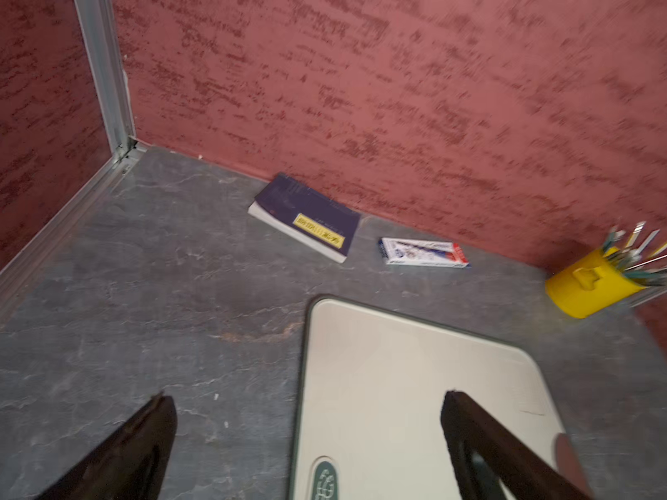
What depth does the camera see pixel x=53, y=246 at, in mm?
368 millimeters
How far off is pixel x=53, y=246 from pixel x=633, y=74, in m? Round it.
0.86 meters
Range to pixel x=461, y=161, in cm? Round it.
54 centimeters
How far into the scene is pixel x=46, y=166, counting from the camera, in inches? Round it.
14 inches
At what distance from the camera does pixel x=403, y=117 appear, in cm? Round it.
48 centimeters
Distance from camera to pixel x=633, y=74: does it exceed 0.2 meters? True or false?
true
